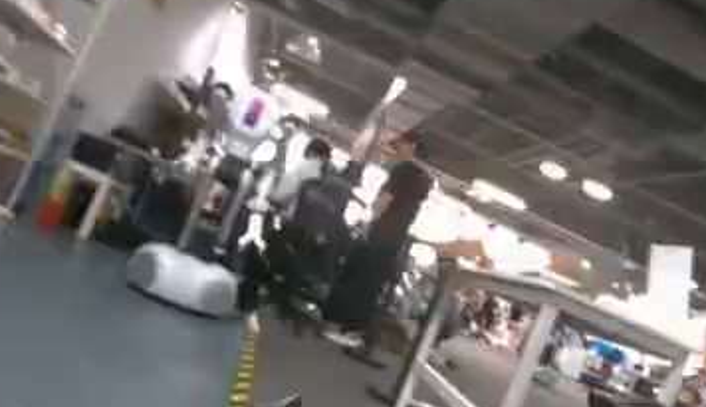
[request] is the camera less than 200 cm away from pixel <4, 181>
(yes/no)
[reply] no
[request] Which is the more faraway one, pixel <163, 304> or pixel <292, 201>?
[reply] pixel <292, 201>
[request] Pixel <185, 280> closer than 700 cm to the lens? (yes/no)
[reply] yes
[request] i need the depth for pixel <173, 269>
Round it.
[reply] 399 cm
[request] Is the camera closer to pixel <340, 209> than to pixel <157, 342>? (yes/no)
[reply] no
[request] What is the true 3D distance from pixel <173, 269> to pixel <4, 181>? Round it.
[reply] 118 cm
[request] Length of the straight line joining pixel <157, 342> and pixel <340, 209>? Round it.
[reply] 217 cm
